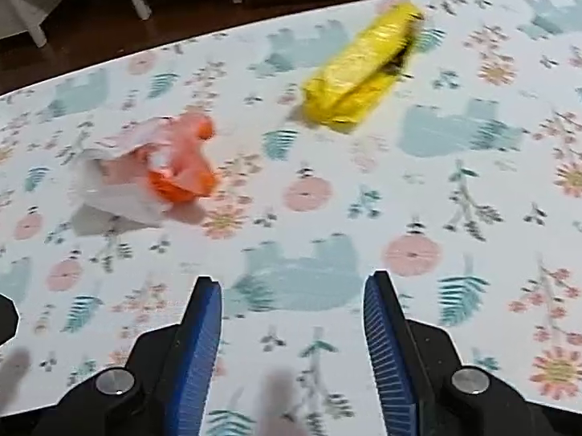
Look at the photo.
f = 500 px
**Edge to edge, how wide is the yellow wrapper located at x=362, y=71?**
3.5 centimetres

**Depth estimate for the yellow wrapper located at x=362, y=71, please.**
26.5 centimetres

